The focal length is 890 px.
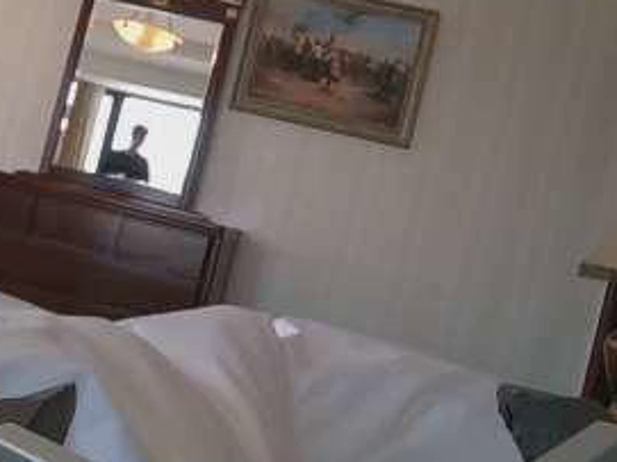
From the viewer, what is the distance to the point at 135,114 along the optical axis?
151.55 inches

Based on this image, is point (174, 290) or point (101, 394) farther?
point (174, 290)

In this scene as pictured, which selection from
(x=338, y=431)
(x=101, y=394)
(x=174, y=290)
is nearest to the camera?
(x=101, y=394)

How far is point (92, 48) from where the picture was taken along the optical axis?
385.2 centimetres

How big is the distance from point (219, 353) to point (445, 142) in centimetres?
319.7

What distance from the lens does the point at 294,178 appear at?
3.845 metres

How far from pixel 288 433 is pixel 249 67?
3.230m

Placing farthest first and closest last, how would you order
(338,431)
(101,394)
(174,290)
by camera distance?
(174,290), (338,431), (101,394)

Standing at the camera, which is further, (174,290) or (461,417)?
(174,290)

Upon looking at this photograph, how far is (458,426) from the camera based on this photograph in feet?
3.082

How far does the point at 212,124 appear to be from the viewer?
384.0cm

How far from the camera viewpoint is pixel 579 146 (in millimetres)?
3783

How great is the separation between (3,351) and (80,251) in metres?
3.061

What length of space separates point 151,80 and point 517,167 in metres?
1.609

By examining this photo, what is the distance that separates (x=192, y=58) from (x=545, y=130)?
1.531 m

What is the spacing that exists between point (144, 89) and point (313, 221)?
93.4 centimetres

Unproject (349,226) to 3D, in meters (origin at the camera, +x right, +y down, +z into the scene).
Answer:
(0.169, -0.022, 3.829)

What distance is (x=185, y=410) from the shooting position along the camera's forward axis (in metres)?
0.545

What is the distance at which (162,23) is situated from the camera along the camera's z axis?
383.9cm

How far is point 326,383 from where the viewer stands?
2.793 feet

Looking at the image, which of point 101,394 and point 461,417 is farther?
point 461,417

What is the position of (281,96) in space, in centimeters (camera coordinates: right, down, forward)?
(-12.2, -58.4, 384.4)

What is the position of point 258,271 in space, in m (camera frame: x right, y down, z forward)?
(-0.220, 0.174, 3.844)
